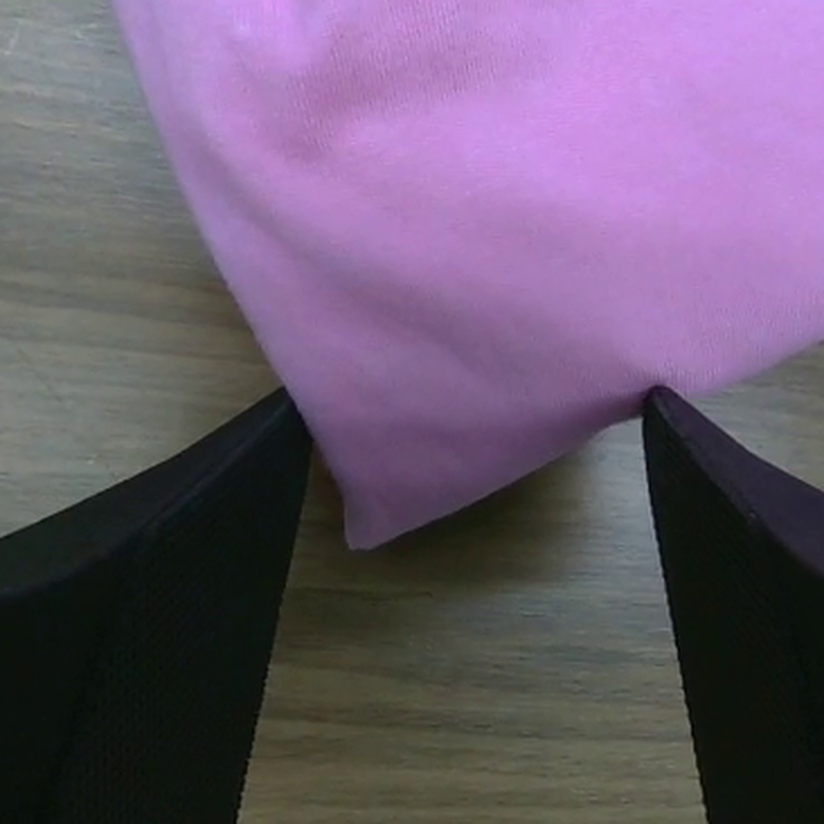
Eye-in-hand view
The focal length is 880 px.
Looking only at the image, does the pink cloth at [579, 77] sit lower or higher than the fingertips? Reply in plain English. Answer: The pink cloth at [579, 77] is higher in the image.
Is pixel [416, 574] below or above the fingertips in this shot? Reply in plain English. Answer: In the shot, pixel [416, 574] is below the fingertips.
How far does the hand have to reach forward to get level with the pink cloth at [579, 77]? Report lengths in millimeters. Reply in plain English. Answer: To be level with the pink cloth at [579, 77], the gripper must still advance 38 mm.
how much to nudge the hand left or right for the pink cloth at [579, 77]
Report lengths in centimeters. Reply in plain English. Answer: Laterally, the pink cloth at [579, 77] lies away from the gripper tips by 1.8 cm right.
